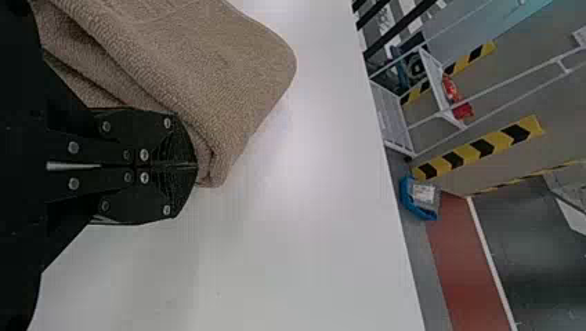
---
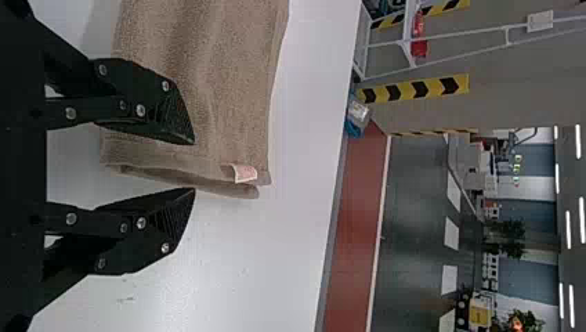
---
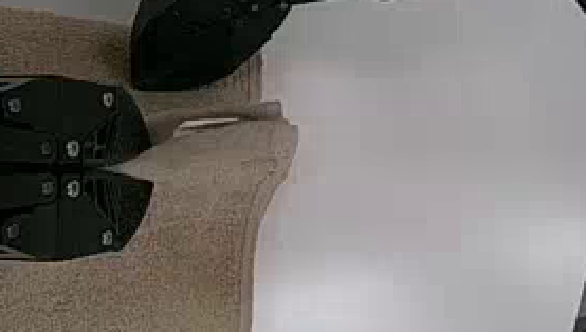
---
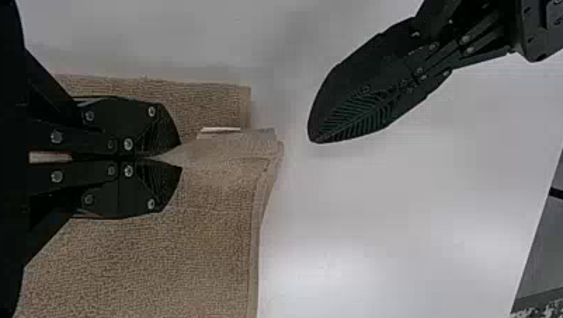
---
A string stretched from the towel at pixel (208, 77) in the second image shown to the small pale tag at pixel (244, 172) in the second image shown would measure 0.09 m.
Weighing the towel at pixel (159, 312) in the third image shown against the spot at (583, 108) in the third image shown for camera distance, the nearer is the towel at pixel (159, 312) in the third image shown.
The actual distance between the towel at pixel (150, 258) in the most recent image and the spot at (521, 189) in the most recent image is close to 0.47 m.
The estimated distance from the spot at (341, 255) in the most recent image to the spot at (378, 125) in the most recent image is 0.17 m.
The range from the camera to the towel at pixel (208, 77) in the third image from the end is 0.25 m.
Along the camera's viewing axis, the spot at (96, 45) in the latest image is 0.21 m out.
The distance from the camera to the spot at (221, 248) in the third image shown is 0.31 m.
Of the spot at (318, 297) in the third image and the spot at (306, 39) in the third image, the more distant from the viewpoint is the spot at (318, 297) in the third image.
